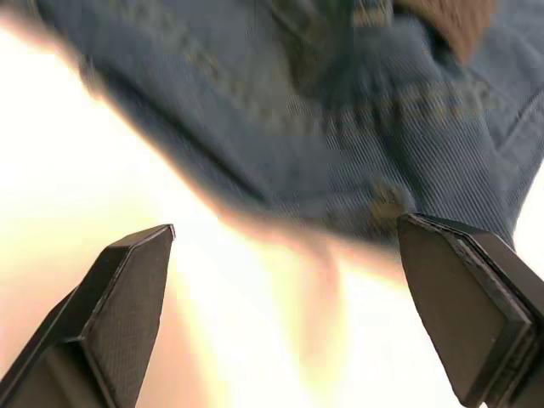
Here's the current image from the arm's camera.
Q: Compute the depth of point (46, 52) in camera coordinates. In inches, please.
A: Point (46, 52) sits about 5.6in away.
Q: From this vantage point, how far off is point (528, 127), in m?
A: Looks like 0.149m.
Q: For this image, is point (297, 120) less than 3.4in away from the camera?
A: No.
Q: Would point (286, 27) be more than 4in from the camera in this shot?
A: Yes.
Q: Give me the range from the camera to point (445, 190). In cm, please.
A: Somewhere near 10.9cm.
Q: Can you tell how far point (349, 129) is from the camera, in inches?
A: About 5.1in from the camera.
